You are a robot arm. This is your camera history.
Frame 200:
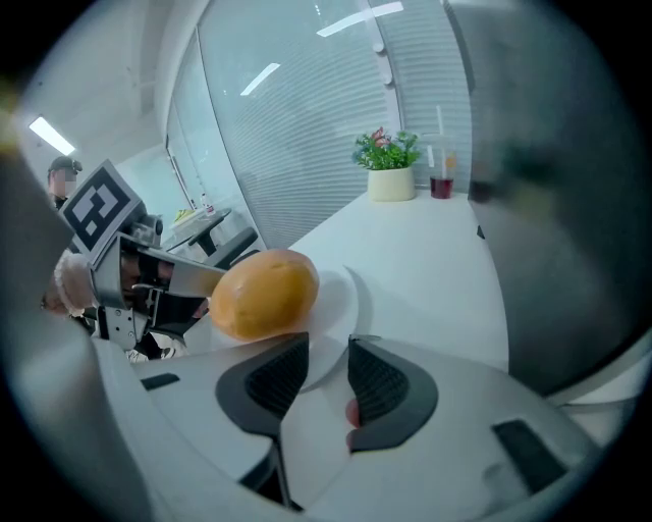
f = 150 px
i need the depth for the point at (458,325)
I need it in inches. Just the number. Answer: 3.8
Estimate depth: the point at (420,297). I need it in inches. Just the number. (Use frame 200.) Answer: 5.1
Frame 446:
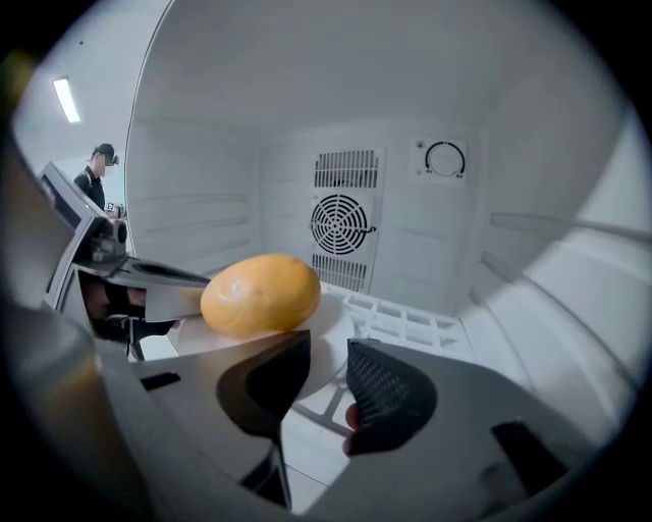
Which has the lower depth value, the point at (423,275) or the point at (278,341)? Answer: point at (278,341)
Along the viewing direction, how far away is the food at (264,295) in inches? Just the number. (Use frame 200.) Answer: 3.9
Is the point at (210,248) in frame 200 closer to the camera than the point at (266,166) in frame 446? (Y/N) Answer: N
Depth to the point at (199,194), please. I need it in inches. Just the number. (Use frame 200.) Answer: 69.0
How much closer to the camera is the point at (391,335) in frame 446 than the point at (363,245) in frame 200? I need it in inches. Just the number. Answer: 3.6
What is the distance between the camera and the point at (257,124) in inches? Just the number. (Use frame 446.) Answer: 6.5
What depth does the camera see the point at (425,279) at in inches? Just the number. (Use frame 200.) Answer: 5.7
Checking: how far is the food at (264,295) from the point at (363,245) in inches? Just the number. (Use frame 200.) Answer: 6.4
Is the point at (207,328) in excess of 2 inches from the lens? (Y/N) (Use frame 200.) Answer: Y
